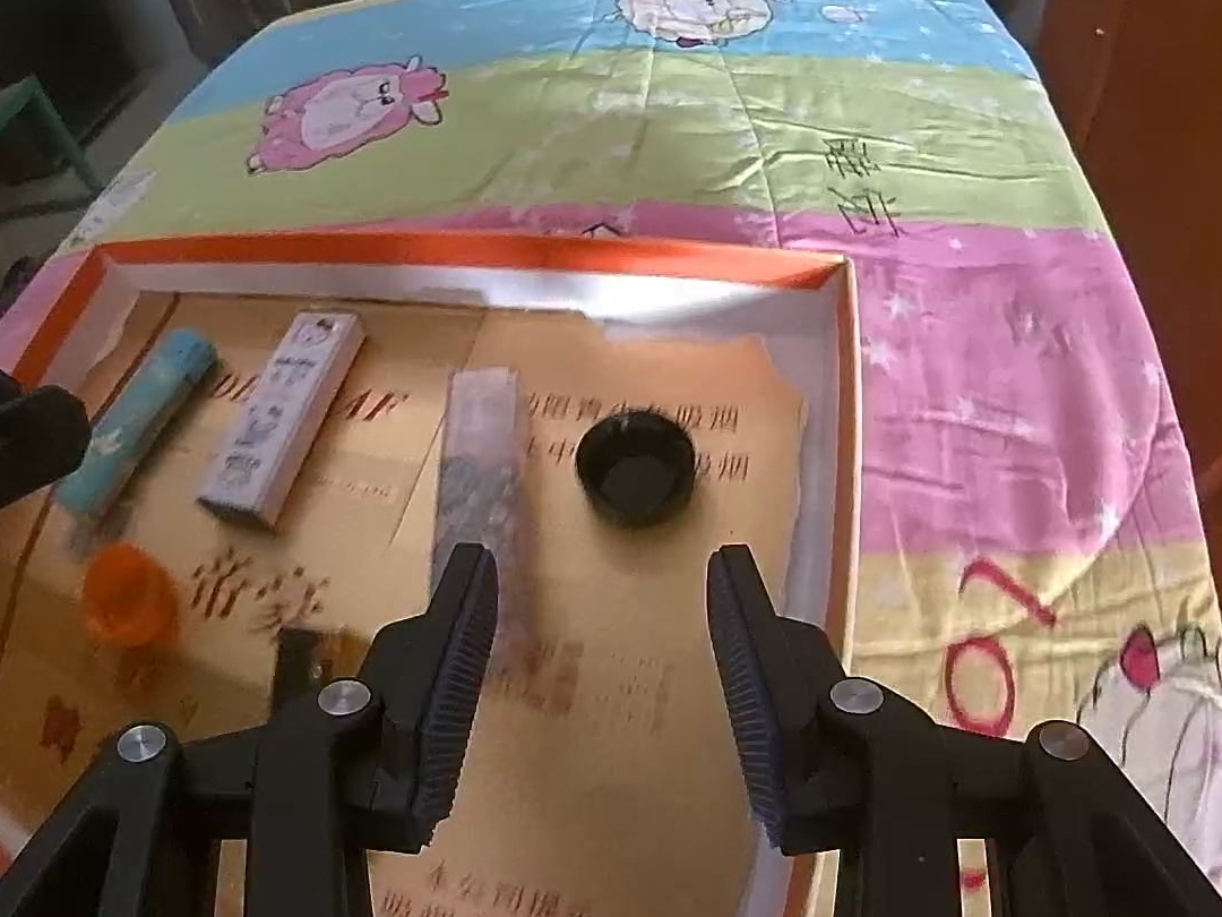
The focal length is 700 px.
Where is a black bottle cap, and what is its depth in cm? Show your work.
Position in the image: (635, 457)
Edge pixels: (576, 467), (694, 467)
Apparent size = 694 - 576 = 118 px
True size ≈ 2.9 cm
Distance = focal length × true size / apparent size = 700 × 2.9 / 118 = 17.2 cm
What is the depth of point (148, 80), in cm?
211.9
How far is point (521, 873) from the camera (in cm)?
12.7
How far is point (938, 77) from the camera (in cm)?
29.3
